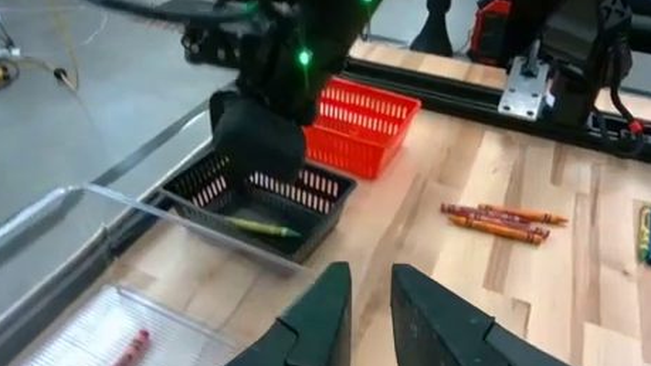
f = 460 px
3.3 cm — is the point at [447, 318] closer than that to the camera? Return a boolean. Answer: False
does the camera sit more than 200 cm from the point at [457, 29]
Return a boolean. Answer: True
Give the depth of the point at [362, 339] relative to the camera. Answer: Looks like 36.4 cm.
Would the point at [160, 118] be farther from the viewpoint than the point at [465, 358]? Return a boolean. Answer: True
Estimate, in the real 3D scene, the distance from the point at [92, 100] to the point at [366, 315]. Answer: Best guess: 235.5 cm.
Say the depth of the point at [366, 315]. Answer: Roughly 38.3 cm from the viewpoint.
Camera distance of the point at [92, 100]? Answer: The point at [92, 100] sits about 233.5 cm away.
